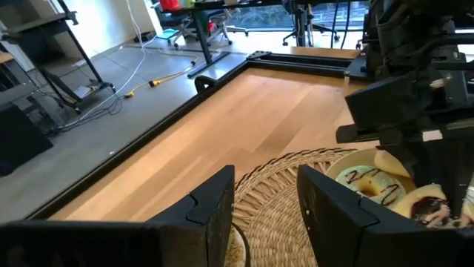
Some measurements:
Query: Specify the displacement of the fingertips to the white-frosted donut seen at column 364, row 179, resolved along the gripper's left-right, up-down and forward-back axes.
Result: Right: 6.0 inches / down: 4.1 inches / forward: 7.0 inches
